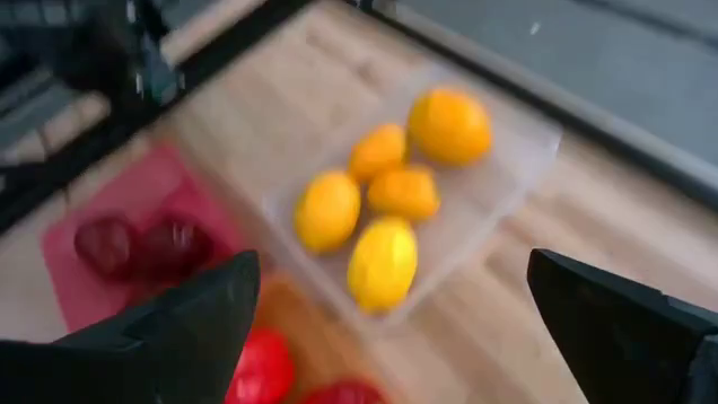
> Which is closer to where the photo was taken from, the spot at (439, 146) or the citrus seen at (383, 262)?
the citrus seen at (383, 262)
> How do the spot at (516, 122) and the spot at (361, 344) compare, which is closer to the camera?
the spot at (361, 344)
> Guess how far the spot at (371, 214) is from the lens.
approximately 40.9cm
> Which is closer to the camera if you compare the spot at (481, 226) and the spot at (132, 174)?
the spot at (481, 226)
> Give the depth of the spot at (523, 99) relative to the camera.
approximately 44.2cm
